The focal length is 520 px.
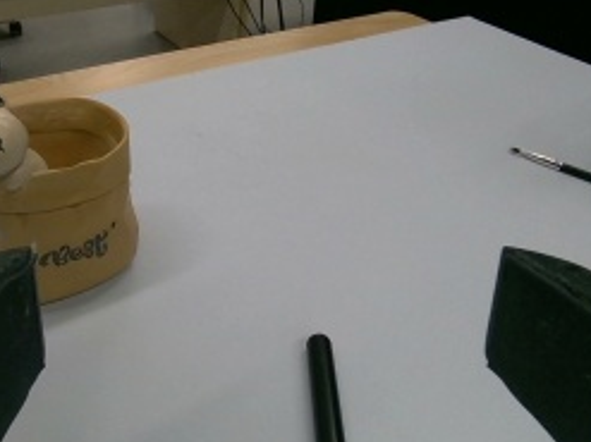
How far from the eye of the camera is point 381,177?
1.248ft

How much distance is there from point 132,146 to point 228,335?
18.2cm

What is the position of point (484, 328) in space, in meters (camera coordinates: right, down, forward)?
(0.095, 0.055, 0.282)

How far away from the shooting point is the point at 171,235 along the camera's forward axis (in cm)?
29.9

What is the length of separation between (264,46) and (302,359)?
0.436m

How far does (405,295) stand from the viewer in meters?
0.292

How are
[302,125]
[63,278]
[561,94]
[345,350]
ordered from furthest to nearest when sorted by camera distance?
1. [561,94]
2. [302,125]
3. [345,350]
4. [63,278]

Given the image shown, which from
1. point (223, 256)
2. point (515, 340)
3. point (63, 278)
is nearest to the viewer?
point (515, 340)

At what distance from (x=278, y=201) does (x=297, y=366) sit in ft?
0.418

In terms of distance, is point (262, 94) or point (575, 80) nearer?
point (262, 94)

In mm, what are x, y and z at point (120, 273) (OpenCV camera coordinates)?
(-94, 28, 269)

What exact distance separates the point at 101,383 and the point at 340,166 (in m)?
0.232

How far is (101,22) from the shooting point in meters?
2.156

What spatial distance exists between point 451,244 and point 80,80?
36.3 cm

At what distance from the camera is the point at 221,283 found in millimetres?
276

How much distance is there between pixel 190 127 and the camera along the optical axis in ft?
1.301

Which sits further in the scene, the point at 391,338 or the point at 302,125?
the point at 302,125

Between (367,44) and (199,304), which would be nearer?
(199,304)

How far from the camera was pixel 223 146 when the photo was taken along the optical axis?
0.383m

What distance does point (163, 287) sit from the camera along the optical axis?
0.266m

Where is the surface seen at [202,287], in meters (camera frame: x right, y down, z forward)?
(-0.050, 0.036, 0.271)

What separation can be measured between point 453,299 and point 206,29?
1769mm

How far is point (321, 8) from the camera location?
1601 millimetres
